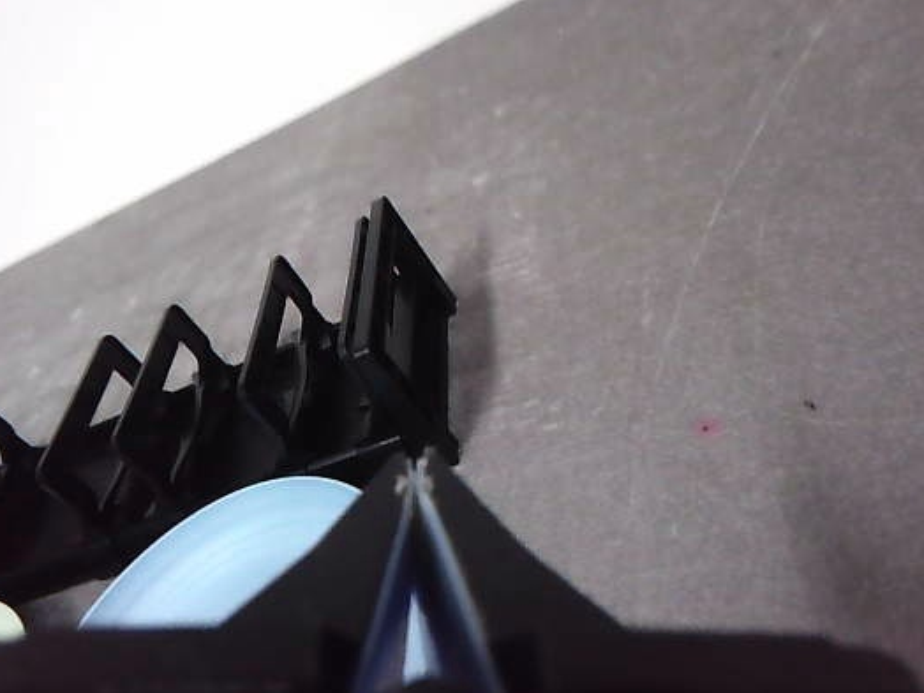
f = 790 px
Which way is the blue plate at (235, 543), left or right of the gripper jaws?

left

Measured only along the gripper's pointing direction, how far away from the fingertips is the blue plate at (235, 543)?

20 centimeters

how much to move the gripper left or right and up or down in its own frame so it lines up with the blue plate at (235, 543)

left: 9 centimeters and down: 16 centimeters

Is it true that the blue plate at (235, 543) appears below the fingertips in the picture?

yes

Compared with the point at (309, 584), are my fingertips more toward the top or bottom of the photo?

top

